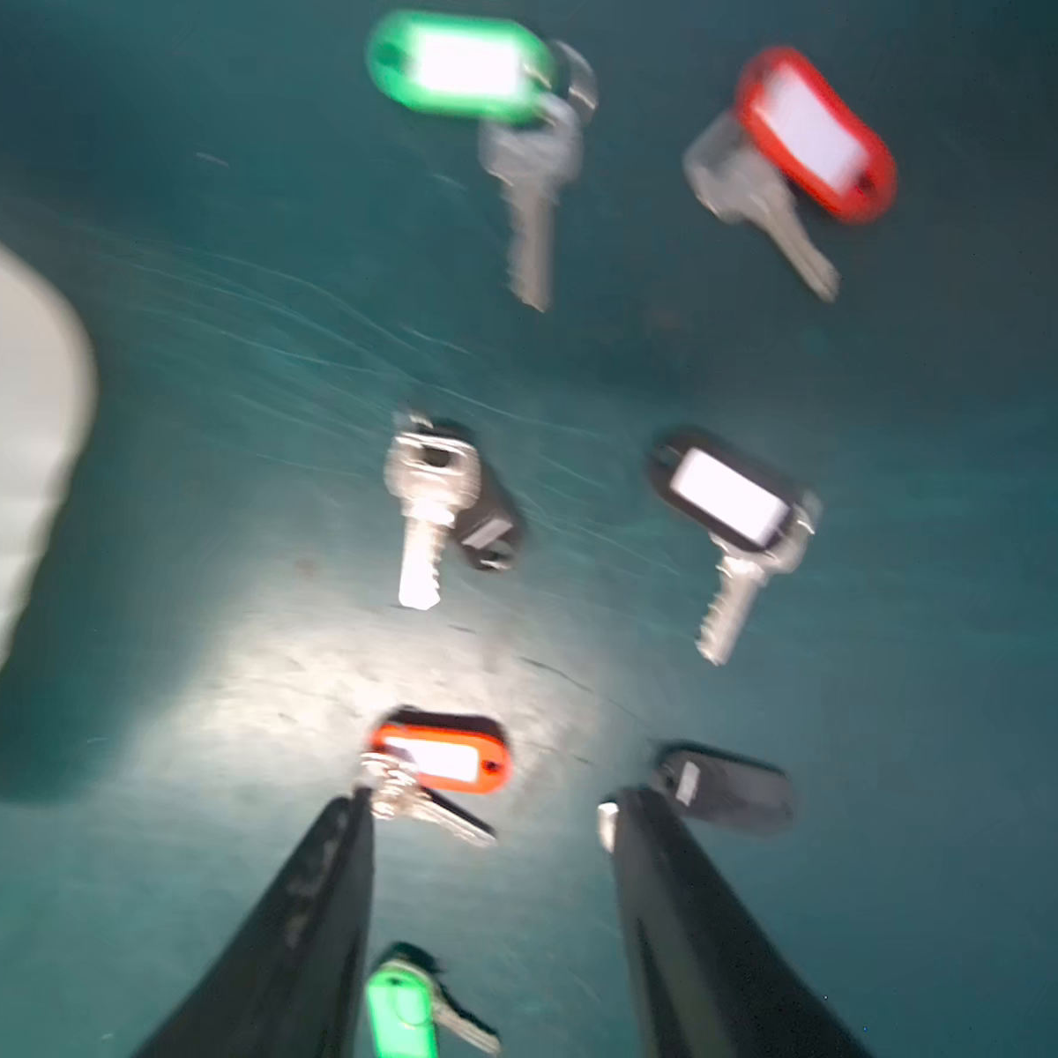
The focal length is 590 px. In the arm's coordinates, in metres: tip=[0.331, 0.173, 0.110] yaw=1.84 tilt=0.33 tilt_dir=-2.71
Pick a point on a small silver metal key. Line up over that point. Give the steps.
Small silver metal key: at (532, 160)
Going straight down, the gripper lands at: (499, 634)
Error right in the image ≈ 0.009 m
Error up in the image ≈ 0.134 m
Image right, in the arm's axes = (cos(yaw), sin(yaw)) = (cos(1.84), sin(1.84)) = (-0.266, 0.964)
Image up, in the arm's axes = (-sin(yaw), cos(yaw)) = (-0.964, -0.266)
Move = error right × image right + error up × image up = 0.009 × (-0.266, 0.964) + 0.134 × (-0.964, -0.266) = (-0.132, -0.027) m
Target = tip + move = (0.331, 0.173) + (-0.132, -0.027) = (0.199, 0.146) m
Distance to move = √((-0.132)² + (-0.027)²) = 0.135 m
Already lined up (within 0.02 m)? 0.135 ≥ 0.02, so no
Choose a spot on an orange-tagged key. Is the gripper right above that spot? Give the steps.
Orange-tagged key: at (461, 762)
Going straight down, the gripper lands at: (499, 634)
Error right in the image ≈ -0.012 m
Error up in the image ≈ -0.040 m
Image right, in the arm's axes = (cos(yaw), sin(yaw)) = (cos(1.84), sin(1.84)) = (-0.266, 0.964)
Image up, in the arm's axes = (-sin(yaw), cos(yaw)) = (-0.964, -0.266)
Move = error right × image right + error up × image up = -0.012 × (-0.266, 0.964) + (-0.040) × (-0.964, -0.266) = (0.042, -0.001) m
Target = tip + move = (0.331, 0.173) + (0.042, -0.001) = (0.373, 0.172) m
Distance to move = √(0.042² + (-0.001)²) = 0.042 m
Lined up (within 0.02 m)? 0.042 ≥ 0.02, so no
